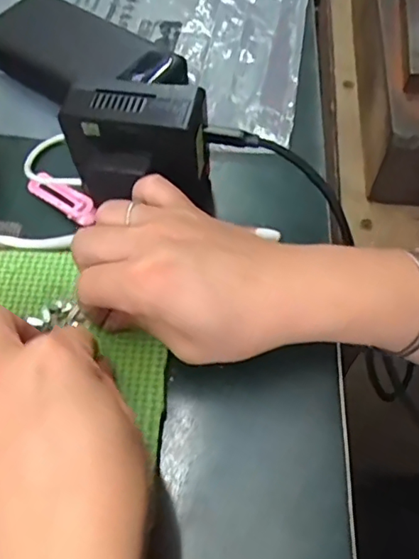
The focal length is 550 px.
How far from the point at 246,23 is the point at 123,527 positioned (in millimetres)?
396

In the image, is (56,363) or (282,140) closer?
(56,363)

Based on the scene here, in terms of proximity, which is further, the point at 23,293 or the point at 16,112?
the point at 16,112

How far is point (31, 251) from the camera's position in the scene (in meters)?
0.326

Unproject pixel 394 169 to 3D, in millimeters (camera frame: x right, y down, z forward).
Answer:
(110, -65, 331)

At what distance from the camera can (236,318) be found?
0.803ft

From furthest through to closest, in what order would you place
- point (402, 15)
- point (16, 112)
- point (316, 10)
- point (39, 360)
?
1. point (316, 10)
2. point (16, 112)
3. point (402, 15)
4. point (39, 360)

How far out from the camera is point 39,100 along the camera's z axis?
0.408 metres

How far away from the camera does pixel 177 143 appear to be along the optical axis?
300 millimetres

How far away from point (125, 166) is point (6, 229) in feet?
0.273

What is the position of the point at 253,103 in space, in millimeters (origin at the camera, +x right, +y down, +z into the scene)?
(31, -124, 395)

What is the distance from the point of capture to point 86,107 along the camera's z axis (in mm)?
297

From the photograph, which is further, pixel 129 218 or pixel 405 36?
pixel 405 36

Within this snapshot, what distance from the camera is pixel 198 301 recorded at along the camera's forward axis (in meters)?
0.240

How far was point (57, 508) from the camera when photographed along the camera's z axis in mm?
174

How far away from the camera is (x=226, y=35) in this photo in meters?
0.443

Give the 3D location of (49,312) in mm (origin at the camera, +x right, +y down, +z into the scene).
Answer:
(-88, 18, 298)

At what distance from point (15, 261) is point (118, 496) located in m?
0.184

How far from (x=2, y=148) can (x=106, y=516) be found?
0.303m

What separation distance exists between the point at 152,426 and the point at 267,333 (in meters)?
0.074

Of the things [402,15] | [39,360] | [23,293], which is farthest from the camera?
[402,15]

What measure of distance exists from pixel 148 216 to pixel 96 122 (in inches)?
2.62

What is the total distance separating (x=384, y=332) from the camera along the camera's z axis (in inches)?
10.18
